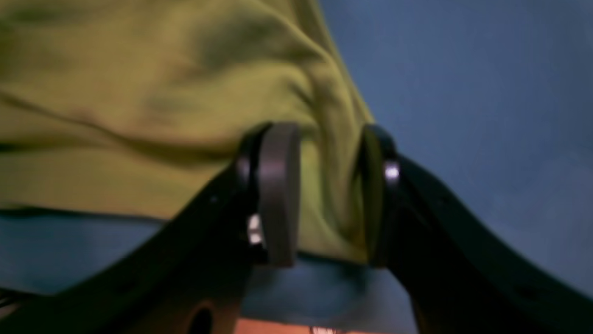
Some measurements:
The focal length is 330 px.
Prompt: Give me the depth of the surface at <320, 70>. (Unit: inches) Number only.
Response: 4.7

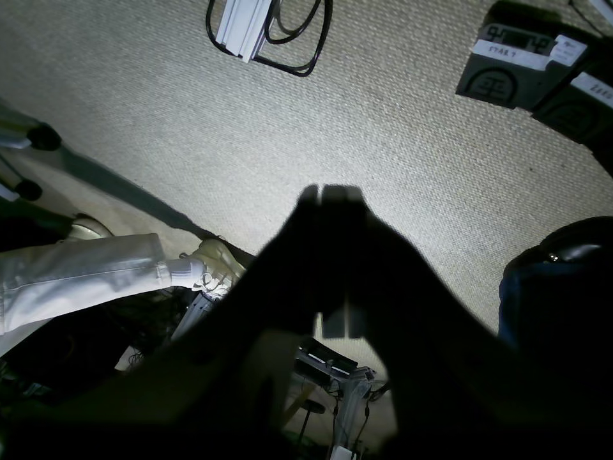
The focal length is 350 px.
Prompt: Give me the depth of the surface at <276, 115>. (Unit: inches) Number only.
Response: 26.9

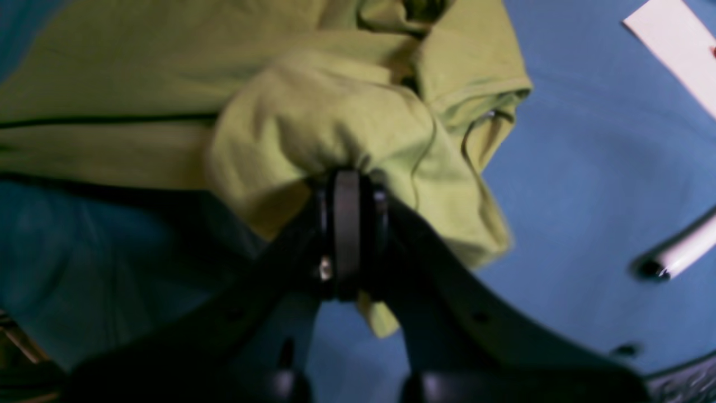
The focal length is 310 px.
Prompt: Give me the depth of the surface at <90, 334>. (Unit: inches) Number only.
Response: 10.4

